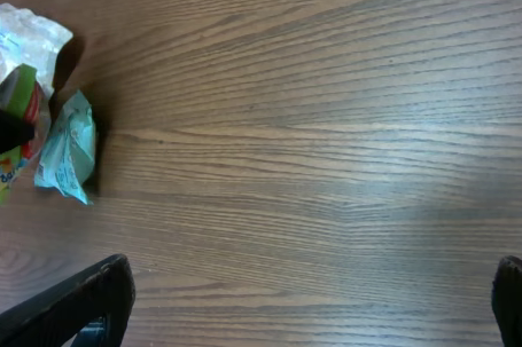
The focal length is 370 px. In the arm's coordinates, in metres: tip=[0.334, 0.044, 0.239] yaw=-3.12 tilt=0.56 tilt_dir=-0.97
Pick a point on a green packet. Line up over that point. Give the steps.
Green packet: at (17, 96)
Spot straight below the gripper: (402, 186)
Gap right in the picture ≈ -0.357 m
Gap up in the picture ≈ 0.080 m
Picture right, in the arm's axes = (cos(yaw), sin(yaw)) = (cos(-3.12), sin(-3.12)) = (-1.000, -0.022)
Picture up, in the arm's axes = (-sin(yaw), cos(yaw)) = (0.022, -1.000)
Move = gap right × picture right + gap up × picture up = -0.357 × (-1.000, -0.022) + 0.080 × (0.022, -1.000) = (0.359, -0.072) m
New position = tip + move = (0.334, 0.044) + (0.359, -0.072) = (0.693, -0.028) m
Length of the move = √(0.359² + (-0.072)²) = 0.366 m
Lined up before moving (within 0.02 m)? 0.366 ≥ 0.02, so no
